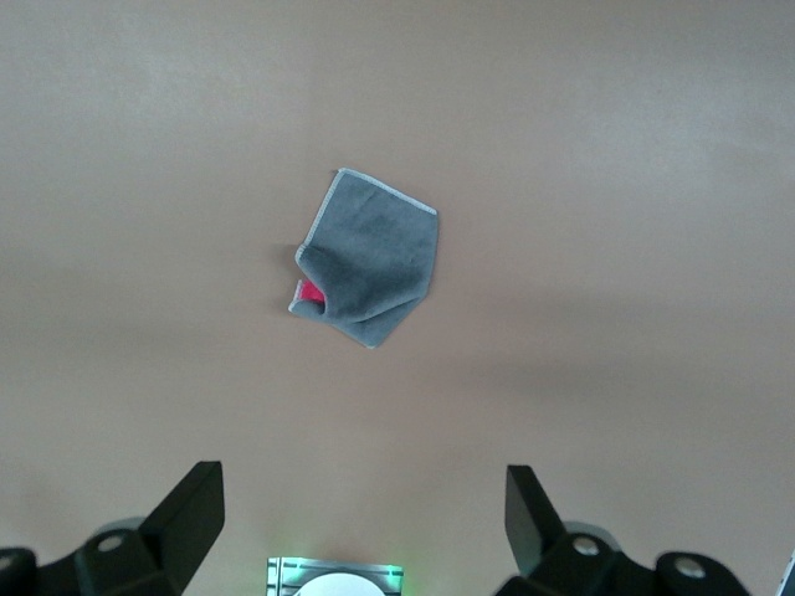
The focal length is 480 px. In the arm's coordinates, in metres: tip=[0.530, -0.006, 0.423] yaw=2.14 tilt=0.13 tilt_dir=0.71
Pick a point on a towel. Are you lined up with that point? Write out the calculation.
Towel: at (365, 257)
Spot straight below the gripper: (381, 265)
Offset right in the image ≈ -0.017 m
Offset up in the image ≈ 0.010 m
Image right, in the arm's axes = (cos(yaw), sin(yaw)) = (cos(2.14), sin(2.14)) = (-0.539, 0.842)
Image up, in the arm's axes = (-sin(yaw), cos(yaw)) = (-0.842, -0.539)
Move = offset right · image right + offset up · image up = -0.017 · (-0.539, 0.842) + 0.010 · (-0.842, -0.539) = (0.001, -0.020) m
New position = tip + move = (0.530, -0.006) + (0.001, -0.020) = (0.531, -0.026) m
Length of the move = √(0.001² + (-0.020)²) = 0.02002 m
Lined up (within 0.02 m)? 0.02002 ≥ 0.02, so no
